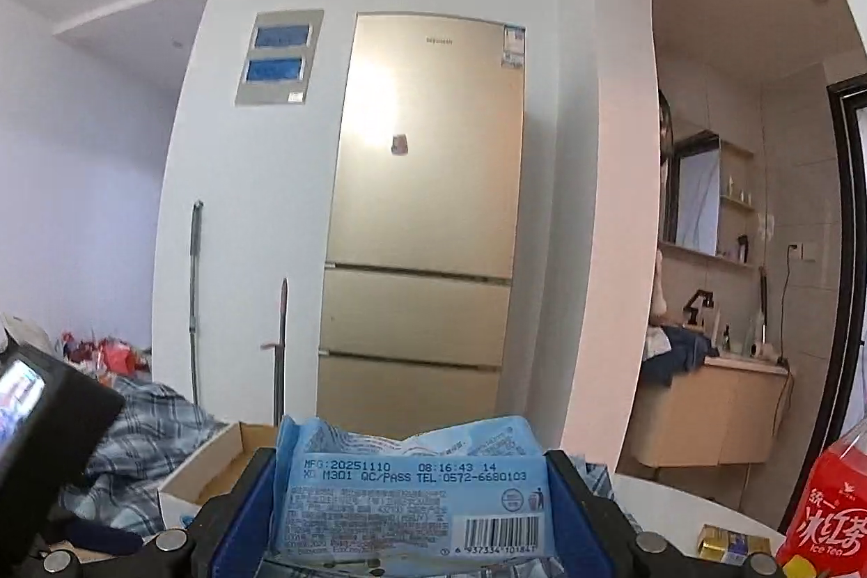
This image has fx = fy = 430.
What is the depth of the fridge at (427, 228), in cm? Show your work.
Real size ≈ 50.7 cm
Edges: (331, 218), (514, 237)
Apparent size = √((514 - 331)² + (237 - 218)²) = 184 px
Distance from the camera = focal length · real size / apparent size = 430 · 50.7 / 184 = 118.5 cm
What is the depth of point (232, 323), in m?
1.71
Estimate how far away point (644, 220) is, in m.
1.17
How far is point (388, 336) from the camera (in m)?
1.18
